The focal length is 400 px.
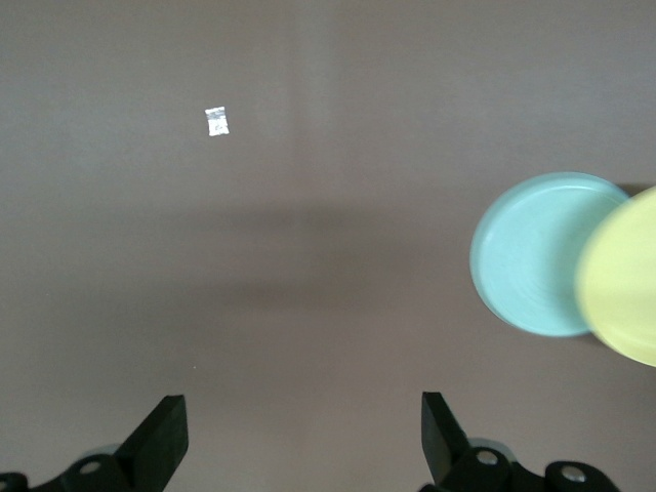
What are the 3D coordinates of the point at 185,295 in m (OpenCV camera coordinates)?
(-0.186, 0.058, 0.505)

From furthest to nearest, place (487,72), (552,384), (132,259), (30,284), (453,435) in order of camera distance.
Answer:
(30,284) → (132,259) → (552,384) → (487,72) → (453,435)

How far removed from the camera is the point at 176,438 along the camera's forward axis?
141mm

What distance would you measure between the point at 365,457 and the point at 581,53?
1.698ft

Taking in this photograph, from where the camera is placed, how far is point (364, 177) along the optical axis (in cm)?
43.7

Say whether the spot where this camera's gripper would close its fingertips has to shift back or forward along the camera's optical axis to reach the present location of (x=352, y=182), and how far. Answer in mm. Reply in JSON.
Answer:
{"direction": "forward", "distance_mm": 276}

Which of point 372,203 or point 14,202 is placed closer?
point 372,203

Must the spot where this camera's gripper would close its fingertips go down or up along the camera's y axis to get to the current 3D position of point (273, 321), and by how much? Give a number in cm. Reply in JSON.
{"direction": "down", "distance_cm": 2.6}

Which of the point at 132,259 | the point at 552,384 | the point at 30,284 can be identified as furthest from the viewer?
the point at 30,284

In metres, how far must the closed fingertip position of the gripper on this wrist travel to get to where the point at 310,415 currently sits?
0.38

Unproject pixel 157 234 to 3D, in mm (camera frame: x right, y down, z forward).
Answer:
(-216, -20, 492)

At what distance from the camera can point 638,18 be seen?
14.37 inches

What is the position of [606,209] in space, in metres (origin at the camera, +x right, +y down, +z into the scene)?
(0.274, -0.041, 0.392)

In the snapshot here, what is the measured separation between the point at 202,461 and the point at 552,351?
1.592ft

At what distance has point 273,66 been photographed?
42.6 centimetres

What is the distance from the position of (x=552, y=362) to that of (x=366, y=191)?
0.944ft

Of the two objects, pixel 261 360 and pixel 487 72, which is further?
pixel 261 360

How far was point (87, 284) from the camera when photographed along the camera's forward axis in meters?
0.53

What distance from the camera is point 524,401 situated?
0.46 metres

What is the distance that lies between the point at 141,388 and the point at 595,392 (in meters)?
0.57

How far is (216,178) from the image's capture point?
18.25 inches

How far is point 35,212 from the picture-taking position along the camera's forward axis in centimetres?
51.3

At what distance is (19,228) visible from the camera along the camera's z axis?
523mm

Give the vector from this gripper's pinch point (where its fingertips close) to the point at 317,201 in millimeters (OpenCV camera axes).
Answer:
(-5, -118, 286)

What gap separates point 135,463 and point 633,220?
0.45 m

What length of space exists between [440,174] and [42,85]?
48.0cm

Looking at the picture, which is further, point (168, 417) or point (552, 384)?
point (552, 384)
